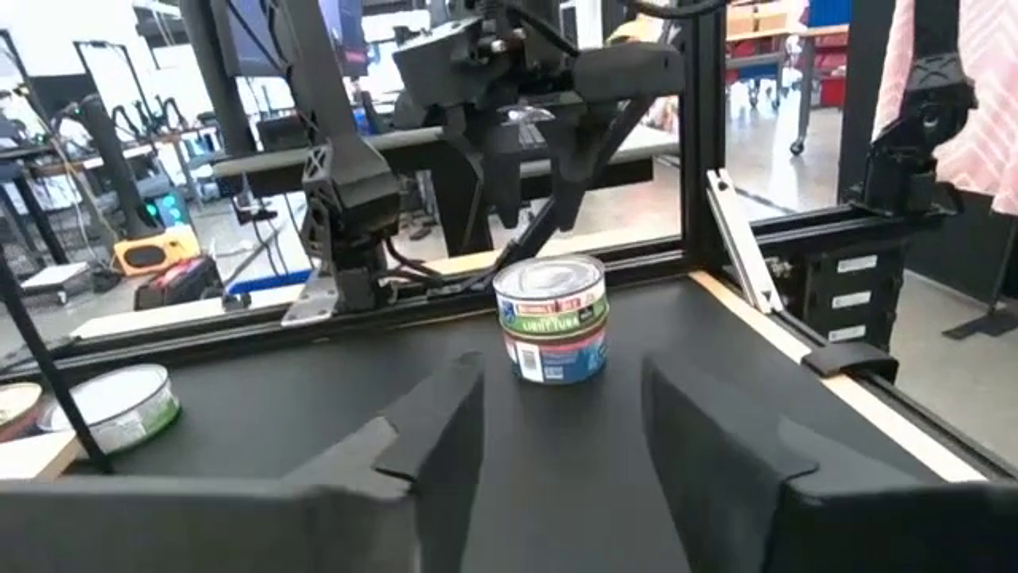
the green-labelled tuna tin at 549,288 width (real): 3.1 inches.
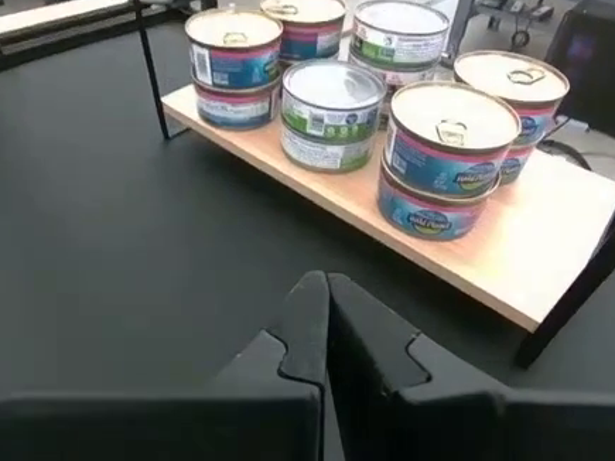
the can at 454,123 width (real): 2.9 inches.
